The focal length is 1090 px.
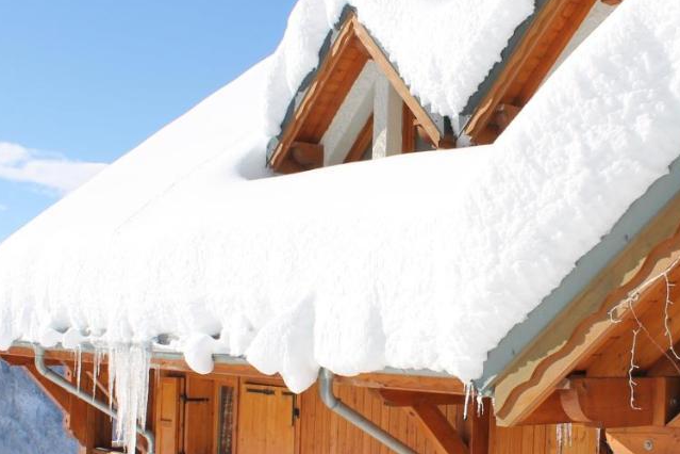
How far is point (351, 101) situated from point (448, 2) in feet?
5.04

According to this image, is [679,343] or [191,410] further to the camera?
[191,410]

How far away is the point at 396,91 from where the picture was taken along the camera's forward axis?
8.72 meters

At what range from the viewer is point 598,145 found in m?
3.58

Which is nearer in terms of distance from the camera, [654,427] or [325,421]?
[654,427]

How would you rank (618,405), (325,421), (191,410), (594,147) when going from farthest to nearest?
(191,410) > (325,421) > (618,405) > (594,147)

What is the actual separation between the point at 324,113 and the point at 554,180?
564cm

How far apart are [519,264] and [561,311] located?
0.73ft

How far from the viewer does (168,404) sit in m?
10.5

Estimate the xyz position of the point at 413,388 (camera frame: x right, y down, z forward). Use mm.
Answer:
(367, 808, 5408)

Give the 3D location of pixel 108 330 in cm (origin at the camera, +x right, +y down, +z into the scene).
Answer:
(-170, 77, 826)

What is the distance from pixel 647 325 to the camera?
407 centimetres

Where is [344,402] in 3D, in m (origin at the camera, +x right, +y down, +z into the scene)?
(0.03, 1.21, 7.52)

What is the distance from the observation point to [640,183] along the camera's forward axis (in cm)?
352

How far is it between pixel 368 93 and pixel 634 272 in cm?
574

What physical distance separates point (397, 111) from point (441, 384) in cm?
399

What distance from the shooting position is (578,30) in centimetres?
742

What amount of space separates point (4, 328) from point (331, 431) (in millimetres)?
3262

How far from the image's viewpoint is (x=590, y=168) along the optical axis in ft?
11.8

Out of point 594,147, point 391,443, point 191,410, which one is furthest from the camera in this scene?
point 191,410

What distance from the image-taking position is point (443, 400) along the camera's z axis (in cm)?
653

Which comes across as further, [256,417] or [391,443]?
[256,417]

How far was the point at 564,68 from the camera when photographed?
374cm
